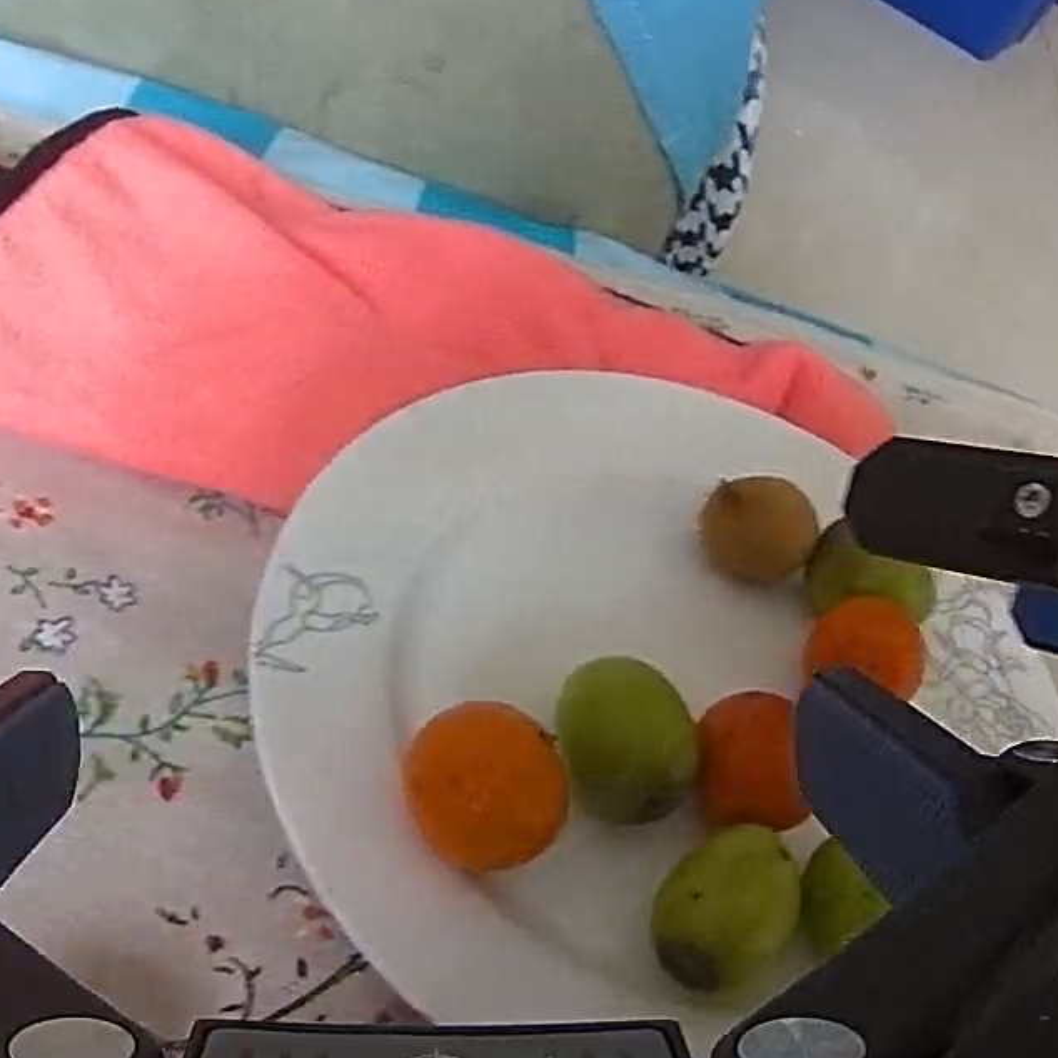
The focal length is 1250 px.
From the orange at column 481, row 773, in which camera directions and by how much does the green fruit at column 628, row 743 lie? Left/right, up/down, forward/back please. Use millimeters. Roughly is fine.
right by 30 millimeters; up by 0 millimeters; forward by 18 millimeters

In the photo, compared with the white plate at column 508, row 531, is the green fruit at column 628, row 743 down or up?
down

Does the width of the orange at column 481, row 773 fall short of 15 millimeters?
no

